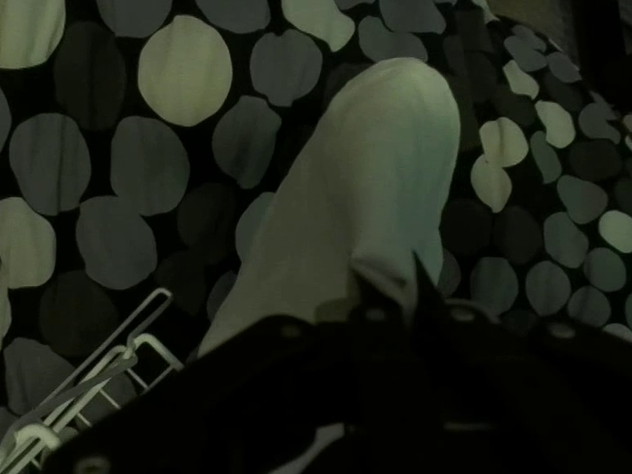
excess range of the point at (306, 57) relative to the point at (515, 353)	46 cm.
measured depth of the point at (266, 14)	58 cm.
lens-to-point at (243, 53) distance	56 cm.
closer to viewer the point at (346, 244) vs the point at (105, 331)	The point at (346, 244).
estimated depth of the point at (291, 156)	56 cm.
